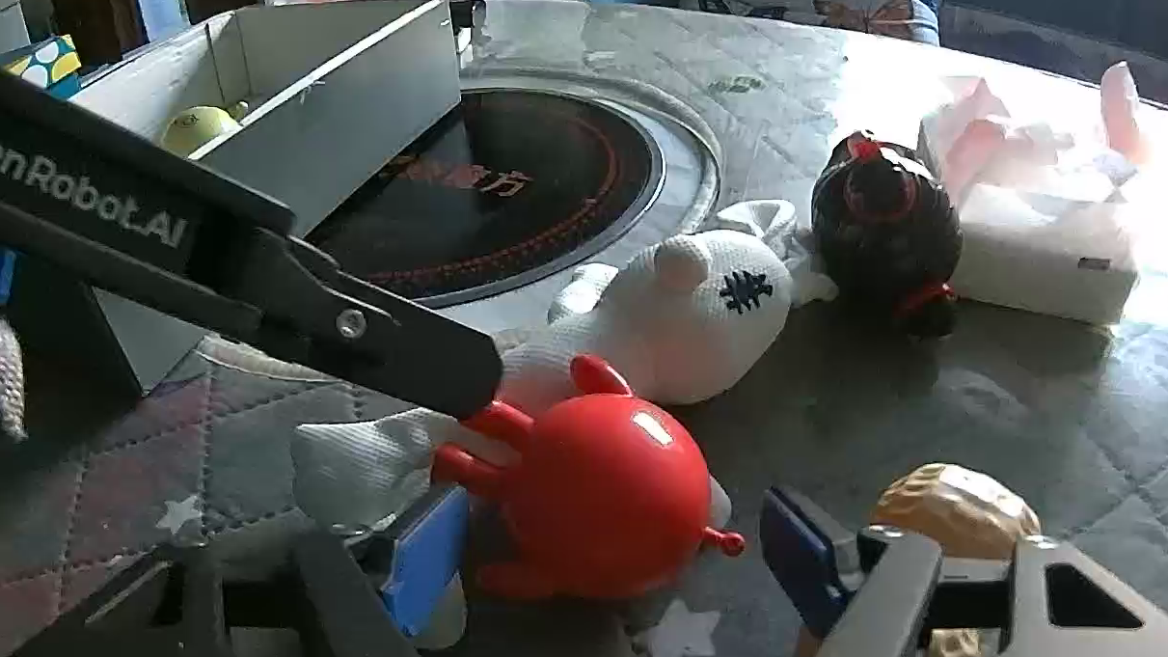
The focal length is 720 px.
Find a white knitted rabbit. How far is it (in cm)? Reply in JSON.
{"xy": [692, 319], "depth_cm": 19.7}
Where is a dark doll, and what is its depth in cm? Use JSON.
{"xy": [885, 225], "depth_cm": 22.0}
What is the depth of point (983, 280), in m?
0.248
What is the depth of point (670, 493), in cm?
15.4
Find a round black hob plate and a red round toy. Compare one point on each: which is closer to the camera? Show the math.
Round black hob plate: pixel (517, 194), depth ≈ 34.6 cm
Red round toy: pixel (604, 500), depth ≈ 15.3 cm
Depths: 15.3 < 34.6
Closer: red round toy
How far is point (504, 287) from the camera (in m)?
0.285
